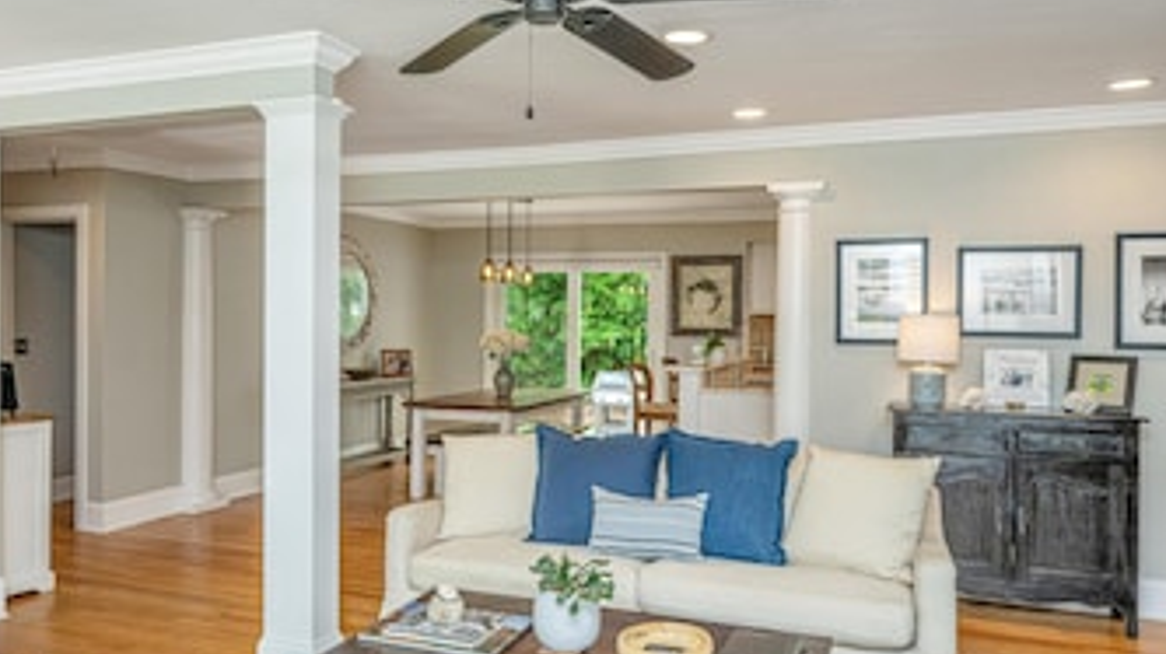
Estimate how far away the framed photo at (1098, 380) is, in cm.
446.7
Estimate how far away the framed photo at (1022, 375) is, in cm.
461.9
